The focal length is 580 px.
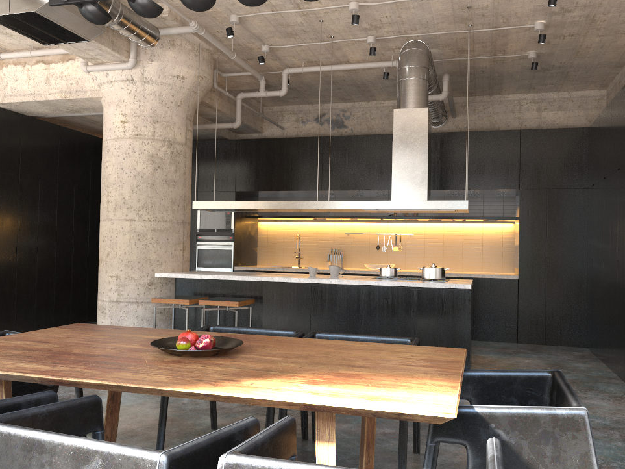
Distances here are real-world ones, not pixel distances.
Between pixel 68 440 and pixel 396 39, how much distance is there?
20.7ft

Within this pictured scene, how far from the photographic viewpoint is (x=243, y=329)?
3.79 m

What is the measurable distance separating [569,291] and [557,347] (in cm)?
79

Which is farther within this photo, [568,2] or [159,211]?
[159,211]

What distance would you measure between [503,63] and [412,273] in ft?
10.4

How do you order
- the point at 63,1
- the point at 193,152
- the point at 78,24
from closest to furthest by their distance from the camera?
the point at 63,1 → the point at 78,24 → the point at 193,152

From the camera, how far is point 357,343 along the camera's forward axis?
311 cm

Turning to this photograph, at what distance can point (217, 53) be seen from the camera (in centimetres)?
716

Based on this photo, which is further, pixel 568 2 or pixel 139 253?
pixel 139 253

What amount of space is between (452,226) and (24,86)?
6.46 metres

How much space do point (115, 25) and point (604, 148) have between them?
18.3 feet

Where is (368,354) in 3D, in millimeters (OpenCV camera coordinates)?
(272, 580, 2767)

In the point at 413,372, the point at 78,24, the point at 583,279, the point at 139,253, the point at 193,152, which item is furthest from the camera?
the point at 193,152

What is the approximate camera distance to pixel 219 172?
944 cm

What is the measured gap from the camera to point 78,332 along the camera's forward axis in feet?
10.8

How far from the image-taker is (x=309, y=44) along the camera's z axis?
703 centimetres

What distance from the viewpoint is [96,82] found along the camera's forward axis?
685cm

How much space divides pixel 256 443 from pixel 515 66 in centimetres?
740

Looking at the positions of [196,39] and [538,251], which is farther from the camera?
[538,251]

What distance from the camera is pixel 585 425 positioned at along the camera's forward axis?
194cm

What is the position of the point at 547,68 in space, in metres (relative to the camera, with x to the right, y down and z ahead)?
(3.21, -2.27, 7.84)

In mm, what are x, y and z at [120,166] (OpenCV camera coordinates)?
(-2237, -790, 6731)

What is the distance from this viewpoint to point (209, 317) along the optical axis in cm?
676
